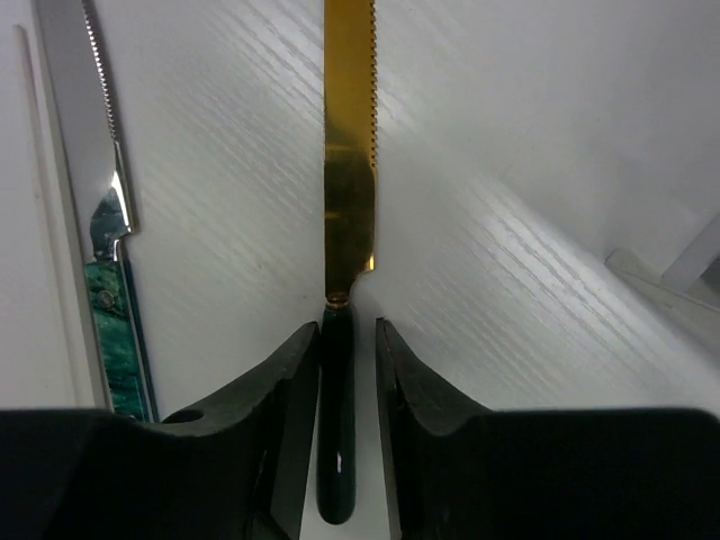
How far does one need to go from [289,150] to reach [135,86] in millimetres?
52

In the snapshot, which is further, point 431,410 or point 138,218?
point 138,218

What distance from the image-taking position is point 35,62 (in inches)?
5.38

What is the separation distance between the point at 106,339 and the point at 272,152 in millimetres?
86

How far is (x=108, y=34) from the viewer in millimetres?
133

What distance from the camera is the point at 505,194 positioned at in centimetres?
13.9

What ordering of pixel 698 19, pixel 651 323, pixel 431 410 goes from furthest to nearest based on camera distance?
pixel 651 323, pixel 698 19, pixel 431 410

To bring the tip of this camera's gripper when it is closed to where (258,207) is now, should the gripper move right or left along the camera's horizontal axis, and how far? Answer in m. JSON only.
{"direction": "left", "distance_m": 0.028}

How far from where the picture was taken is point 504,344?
15.1 centimetres

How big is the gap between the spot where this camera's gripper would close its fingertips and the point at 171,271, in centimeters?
6.3

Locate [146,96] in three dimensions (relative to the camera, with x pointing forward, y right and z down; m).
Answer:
(0.137, -0.067, -0.055)

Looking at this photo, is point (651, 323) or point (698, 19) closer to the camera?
point (698, 19)

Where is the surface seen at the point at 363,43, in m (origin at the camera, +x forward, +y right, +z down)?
(0.128, 0.001, -0.067)

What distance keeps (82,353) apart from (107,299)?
2.9 cm

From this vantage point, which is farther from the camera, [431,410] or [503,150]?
[503,150]

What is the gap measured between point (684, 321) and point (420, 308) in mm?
88

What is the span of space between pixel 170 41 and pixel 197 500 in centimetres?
13.2

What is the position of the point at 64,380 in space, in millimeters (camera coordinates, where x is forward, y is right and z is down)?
(163, -111, 40)

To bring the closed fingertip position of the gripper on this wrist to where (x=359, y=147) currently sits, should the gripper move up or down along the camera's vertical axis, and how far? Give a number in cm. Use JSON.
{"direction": "up", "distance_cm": 5.7}

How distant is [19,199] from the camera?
0.148 metres

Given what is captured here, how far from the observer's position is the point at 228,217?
0.145 metres

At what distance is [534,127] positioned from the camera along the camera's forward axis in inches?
5.26

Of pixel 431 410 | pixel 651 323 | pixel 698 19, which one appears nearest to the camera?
pixel 431 410

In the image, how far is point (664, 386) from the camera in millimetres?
152

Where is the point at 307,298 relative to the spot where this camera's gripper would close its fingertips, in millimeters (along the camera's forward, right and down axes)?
(1, -13, -11)

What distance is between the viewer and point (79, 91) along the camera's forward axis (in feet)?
0.453

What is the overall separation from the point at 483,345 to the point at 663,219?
0.069 m
